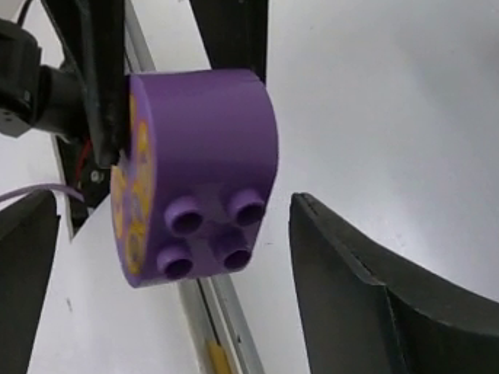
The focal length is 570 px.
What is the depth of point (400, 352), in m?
0.069
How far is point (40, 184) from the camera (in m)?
0.639
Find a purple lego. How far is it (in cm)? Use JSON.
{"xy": [195, 181], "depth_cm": 13.3}
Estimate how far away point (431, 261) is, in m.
0.290
